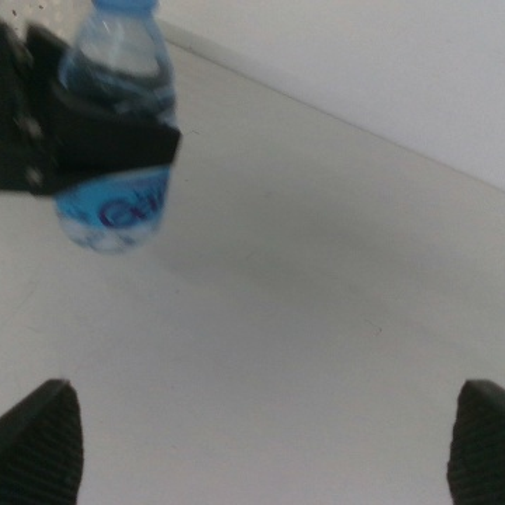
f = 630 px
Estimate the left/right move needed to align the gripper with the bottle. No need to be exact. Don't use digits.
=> Six centimetres left
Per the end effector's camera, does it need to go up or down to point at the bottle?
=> Up
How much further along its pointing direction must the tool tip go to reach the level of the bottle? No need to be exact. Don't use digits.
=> Twenty-one centimetres
